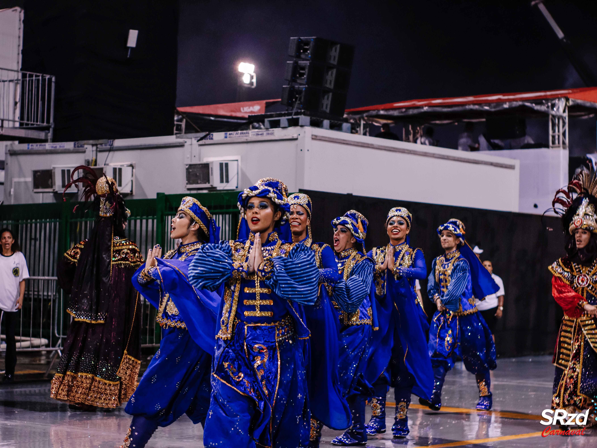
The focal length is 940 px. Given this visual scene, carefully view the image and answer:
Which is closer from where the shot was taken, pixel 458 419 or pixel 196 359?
pixel 196 359

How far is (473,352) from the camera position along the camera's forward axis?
33.6 ft

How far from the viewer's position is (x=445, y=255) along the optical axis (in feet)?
34.0

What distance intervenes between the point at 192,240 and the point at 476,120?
14.8 m

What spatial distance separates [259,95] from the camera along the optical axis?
1140 inches

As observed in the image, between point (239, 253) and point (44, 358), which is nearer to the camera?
point (239, 253)

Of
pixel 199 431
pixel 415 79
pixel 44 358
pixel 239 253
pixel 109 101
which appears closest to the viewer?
pixel 239 253

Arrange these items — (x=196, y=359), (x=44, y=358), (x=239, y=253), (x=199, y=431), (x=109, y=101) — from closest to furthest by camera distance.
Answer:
(x=239, y=253)
(x=196, y=359)
(x=199, y=431)
(x=44, y=358)
(x=109, y=101)

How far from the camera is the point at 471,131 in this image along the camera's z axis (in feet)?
66.5

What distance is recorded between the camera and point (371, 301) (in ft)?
26.8

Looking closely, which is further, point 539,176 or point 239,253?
point 539,176

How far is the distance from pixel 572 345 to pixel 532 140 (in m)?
12.0

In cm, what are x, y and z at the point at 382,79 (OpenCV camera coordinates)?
(244, -420, 2730)

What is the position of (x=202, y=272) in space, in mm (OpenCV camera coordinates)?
(-562, 283, 5450)

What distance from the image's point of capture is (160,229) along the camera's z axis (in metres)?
14.1

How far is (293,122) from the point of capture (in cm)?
1413

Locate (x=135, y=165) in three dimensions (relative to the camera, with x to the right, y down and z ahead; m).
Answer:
(-2.73, -0.99, 15.67)

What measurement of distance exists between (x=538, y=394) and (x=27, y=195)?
9966 millimetres

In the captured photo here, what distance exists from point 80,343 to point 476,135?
20.3m

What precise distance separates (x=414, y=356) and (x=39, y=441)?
3.39 meters

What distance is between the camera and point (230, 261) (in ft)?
17.9

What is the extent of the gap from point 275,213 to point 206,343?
4.44 ft

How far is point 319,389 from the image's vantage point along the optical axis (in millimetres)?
6092
